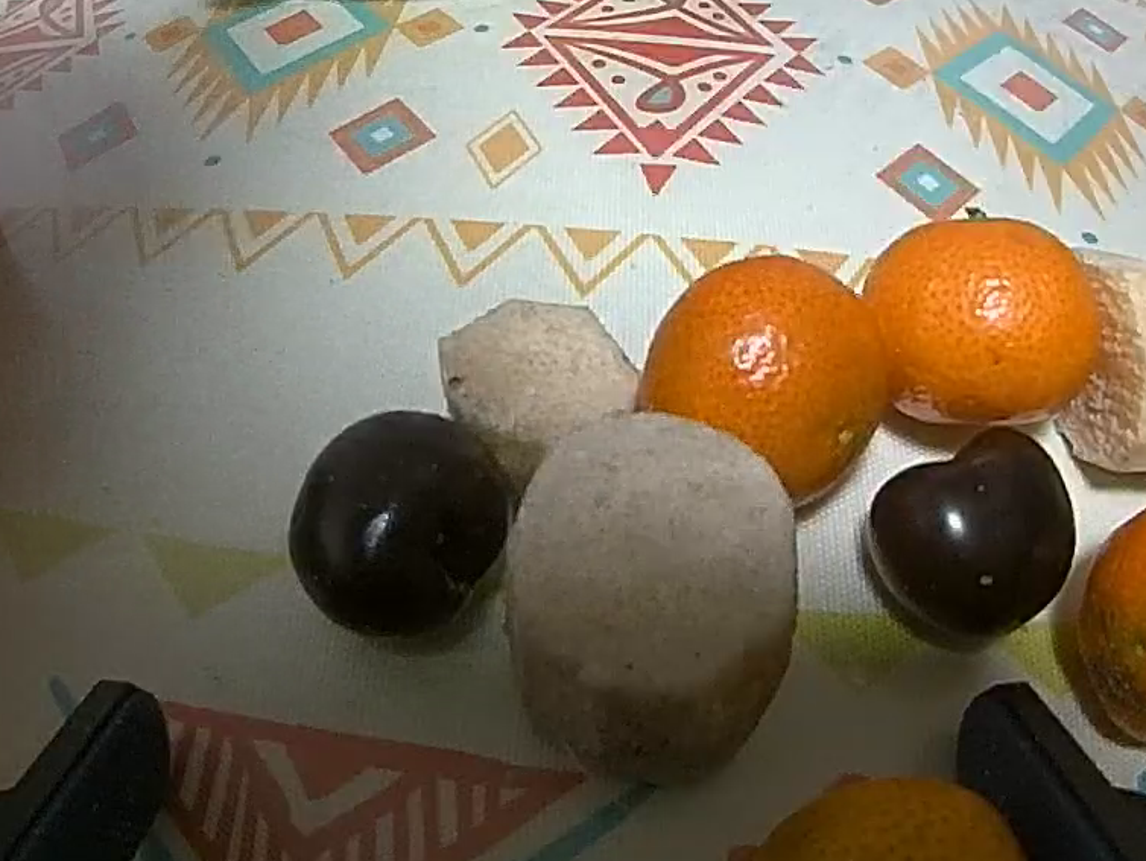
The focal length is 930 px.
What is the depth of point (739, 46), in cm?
20.7
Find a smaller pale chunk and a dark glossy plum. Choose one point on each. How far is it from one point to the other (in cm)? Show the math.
Smaller pale chunk: pixel (535, 371), depth ~ 12.4 cm
Dark glossy plum: pixel (400, 516), depth ~ 10.8 cm
Difference in the image plane ~ 2.3 cm
Depth difference = 12.4 - 10.8 = 1.6 cm
Straight-line distance = sqrt(difference in the image plane**2 + depth difference**2) = sqrt(2.3**2 + 1.6**2) = 2.8 cm
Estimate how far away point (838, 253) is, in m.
0.17
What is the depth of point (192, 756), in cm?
11.1
